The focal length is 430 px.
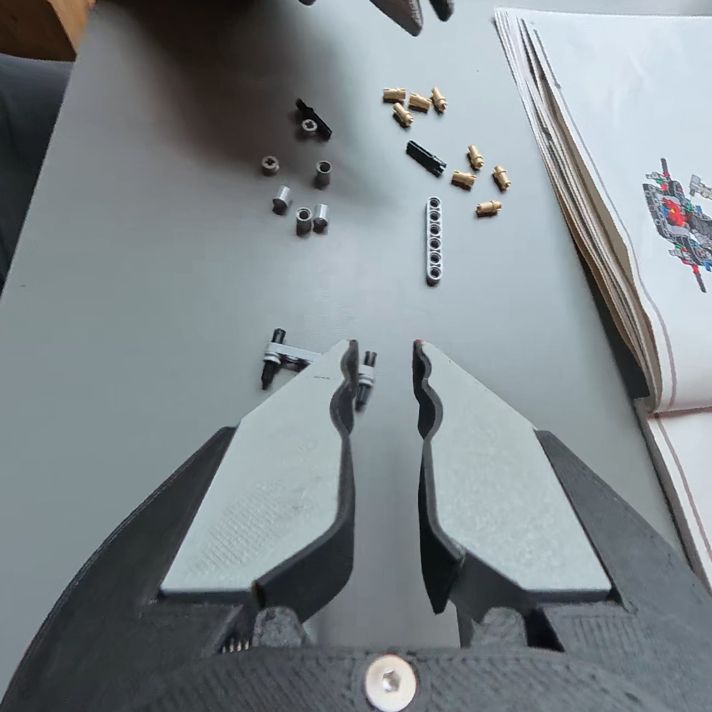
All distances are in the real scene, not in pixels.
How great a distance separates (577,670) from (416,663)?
19mm

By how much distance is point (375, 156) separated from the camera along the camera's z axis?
9.22 inches

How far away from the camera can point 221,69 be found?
246 mm

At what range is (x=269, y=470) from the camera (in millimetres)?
84

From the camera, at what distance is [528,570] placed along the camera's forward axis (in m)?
0.062

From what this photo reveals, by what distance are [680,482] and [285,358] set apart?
0.181 m

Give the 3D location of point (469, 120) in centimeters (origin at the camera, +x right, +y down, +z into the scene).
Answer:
(6.5, -13.1, 24.9)

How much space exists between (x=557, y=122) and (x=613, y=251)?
0.291 ft

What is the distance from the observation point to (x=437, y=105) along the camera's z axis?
0.246 m

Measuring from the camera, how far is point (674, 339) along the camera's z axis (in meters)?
0.184

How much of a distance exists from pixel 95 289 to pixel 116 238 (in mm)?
26

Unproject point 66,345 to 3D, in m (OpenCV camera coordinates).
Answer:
(-0.116, -0.003, 0.186)

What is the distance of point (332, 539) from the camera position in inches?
2.73

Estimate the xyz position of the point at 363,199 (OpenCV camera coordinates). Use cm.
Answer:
(0.5, -7.7, 22.4)

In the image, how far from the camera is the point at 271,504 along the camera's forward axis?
3.01 inches

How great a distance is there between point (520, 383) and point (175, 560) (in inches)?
6.50

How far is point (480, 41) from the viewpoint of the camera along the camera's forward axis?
27.3cm
